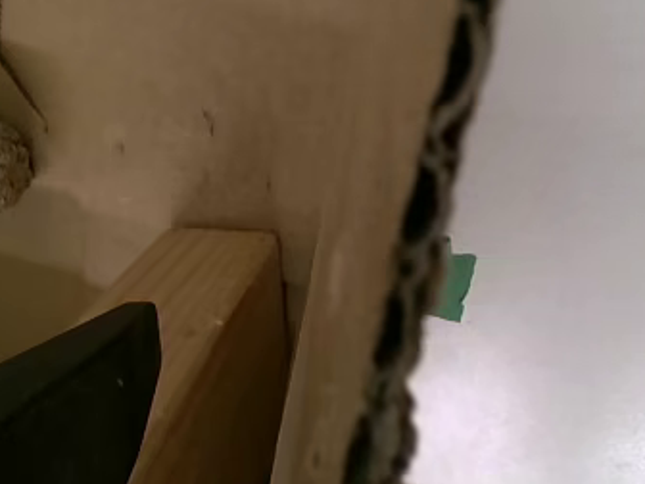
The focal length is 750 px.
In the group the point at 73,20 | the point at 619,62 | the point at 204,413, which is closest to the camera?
the point at 204,413

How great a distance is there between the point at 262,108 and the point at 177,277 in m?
0.055

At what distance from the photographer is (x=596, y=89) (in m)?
0.196

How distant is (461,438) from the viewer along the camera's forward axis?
237 millimetres

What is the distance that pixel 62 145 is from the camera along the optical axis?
236mm

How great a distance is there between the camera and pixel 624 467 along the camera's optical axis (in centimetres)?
22.6

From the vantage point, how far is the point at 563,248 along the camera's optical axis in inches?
8.30

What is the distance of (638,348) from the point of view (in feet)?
0.702

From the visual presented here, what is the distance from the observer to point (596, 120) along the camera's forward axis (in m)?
0.198

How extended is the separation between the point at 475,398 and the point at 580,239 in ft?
0.197

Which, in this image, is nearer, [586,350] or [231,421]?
[231,421]

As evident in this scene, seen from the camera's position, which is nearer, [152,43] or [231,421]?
[231,421]

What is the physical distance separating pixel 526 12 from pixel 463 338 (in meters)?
0.097

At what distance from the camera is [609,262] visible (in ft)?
0.684

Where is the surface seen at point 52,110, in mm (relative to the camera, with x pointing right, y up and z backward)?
(-83, 41, -234)

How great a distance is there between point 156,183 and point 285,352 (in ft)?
0.213

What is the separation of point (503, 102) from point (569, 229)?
0.041 metres

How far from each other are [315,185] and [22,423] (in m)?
0.147

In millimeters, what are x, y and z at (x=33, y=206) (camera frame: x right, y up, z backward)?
(-93, 12, -246)

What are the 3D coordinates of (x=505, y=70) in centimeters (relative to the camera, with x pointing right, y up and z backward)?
(5.0, 4.7, -20.1)

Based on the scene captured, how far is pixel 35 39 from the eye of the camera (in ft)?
0.751

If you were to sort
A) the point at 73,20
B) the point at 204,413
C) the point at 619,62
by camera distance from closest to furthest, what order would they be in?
the point at 204,413, the point at 619,62, the point at 73,20
